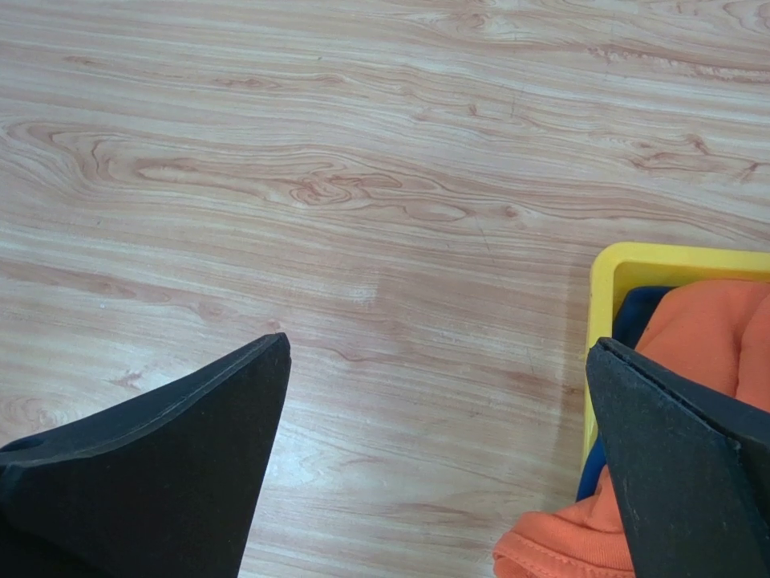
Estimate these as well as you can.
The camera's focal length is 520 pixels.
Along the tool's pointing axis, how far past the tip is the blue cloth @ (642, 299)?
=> Roughly 10.3 centimetres.
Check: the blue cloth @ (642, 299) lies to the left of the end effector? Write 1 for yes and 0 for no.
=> 0
